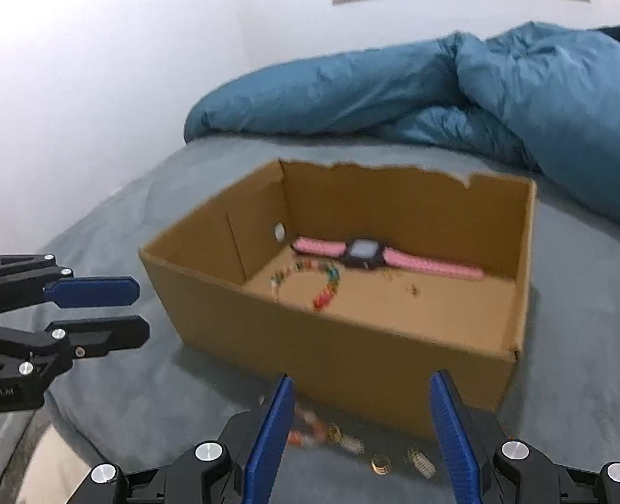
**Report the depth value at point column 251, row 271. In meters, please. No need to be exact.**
Roughly 0.43m.

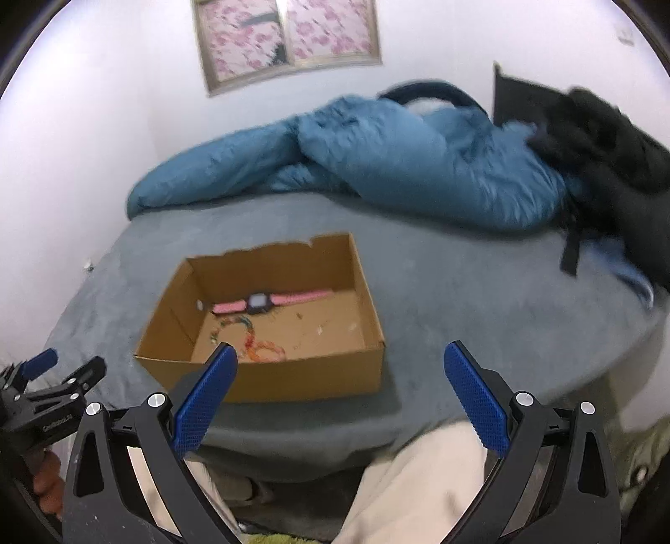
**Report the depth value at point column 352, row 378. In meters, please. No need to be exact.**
Roughly 0.26m.

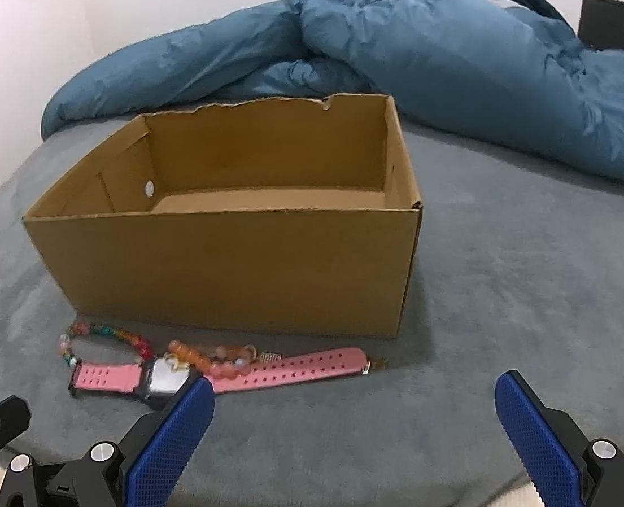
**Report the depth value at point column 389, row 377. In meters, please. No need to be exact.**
Roughly 0.21m.

